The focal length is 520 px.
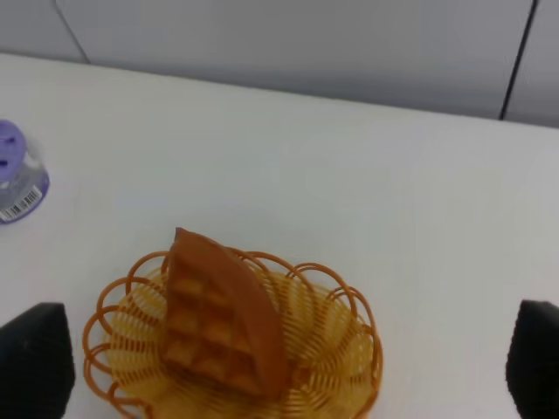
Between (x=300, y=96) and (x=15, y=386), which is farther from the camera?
(x=300, y=96)

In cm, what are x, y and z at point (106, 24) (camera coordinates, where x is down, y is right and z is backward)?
(-17.7, -15.9, -49.7)

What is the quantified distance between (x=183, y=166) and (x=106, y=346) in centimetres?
16.8

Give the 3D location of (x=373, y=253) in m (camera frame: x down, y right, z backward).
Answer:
(0.029, 0.068, -0.373)

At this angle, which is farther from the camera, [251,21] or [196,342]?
[251,21]

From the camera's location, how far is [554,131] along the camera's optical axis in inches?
15.91

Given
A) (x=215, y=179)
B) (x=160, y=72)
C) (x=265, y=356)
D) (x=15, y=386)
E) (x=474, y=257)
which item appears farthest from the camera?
(x=160, y=72)

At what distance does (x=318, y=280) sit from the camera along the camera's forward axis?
13.03 inches

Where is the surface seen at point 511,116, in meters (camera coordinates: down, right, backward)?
(-0.082, 0.200, -0.453)

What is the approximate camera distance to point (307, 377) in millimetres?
318

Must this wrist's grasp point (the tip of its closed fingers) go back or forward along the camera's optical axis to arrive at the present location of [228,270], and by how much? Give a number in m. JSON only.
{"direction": "forward", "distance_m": 0.180}

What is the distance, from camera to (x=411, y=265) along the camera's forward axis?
0.363m

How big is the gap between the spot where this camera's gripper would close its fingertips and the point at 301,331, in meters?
0.219

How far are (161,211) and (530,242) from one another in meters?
0.272

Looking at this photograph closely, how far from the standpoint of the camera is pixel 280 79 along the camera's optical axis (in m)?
0.494

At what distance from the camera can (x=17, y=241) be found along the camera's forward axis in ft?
1.407

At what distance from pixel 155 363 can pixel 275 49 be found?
0.921 feet

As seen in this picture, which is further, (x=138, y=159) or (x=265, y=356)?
(x=138, y=159)

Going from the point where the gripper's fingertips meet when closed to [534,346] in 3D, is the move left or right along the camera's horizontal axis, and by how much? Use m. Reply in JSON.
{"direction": "right", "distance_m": 0.049}

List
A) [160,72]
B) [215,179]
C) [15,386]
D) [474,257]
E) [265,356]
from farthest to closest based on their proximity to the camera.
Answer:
[160,72] > [215,179] > [474,257] > [265,356] > [15,386]

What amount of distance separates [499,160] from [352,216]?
11.8 cm

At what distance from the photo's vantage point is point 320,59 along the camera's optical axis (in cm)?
45.9

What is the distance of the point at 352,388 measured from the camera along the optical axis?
298mm

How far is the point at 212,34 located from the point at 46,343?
16.01 inches

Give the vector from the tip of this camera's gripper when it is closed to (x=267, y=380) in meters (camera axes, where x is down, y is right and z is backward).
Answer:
(0.061, -0.010, -0.171)

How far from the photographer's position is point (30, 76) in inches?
21.26

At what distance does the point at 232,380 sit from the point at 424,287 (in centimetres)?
14.4
